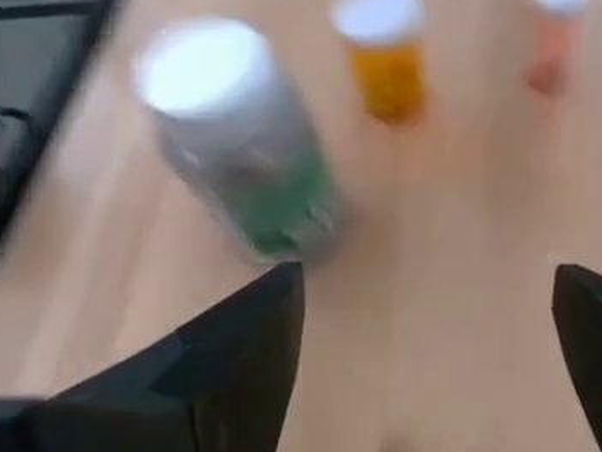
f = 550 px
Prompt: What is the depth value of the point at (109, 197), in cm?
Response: I'd estimate 34.9 cm.

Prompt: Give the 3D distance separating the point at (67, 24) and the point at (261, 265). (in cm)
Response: ~29.2 cm

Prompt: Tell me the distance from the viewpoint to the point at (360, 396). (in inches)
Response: About 9.6 in.

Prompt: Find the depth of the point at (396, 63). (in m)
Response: That's 0.282 m.

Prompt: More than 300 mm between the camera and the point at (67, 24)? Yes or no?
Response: Yes

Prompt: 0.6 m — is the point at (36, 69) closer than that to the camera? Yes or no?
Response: Yes

